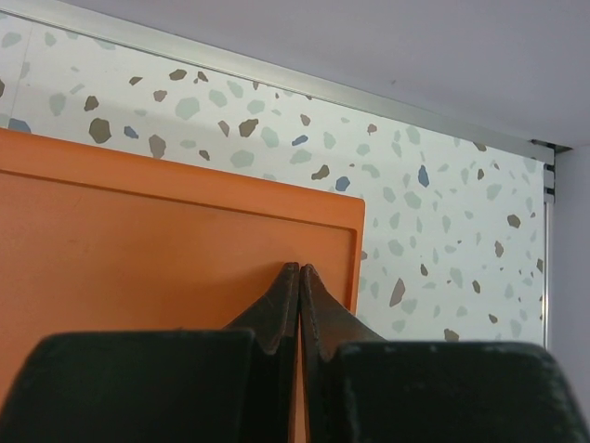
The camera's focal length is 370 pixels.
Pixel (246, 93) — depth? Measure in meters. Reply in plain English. About 0.310 m from the camera.
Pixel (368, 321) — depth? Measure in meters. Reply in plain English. About 0.321 m from the camera.
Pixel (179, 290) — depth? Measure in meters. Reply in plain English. About 0.138 m from the camera.
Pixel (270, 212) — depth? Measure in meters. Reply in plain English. About 0.151 m from the camera.
